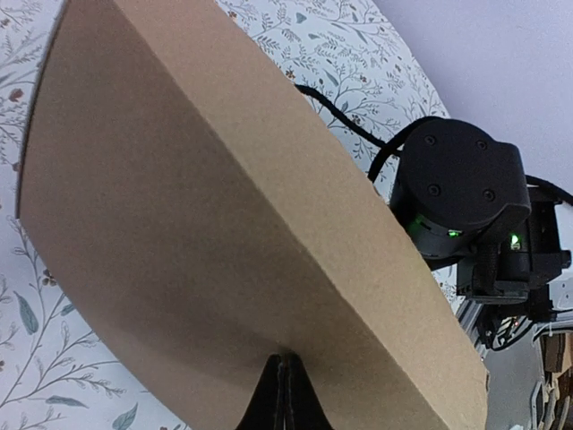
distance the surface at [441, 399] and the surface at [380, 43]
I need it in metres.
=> roughly 0.569 m
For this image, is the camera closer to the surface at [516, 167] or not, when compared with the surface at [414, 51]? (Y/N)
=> Y
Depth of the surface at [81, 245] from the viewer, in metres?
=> roughly 0.129 m
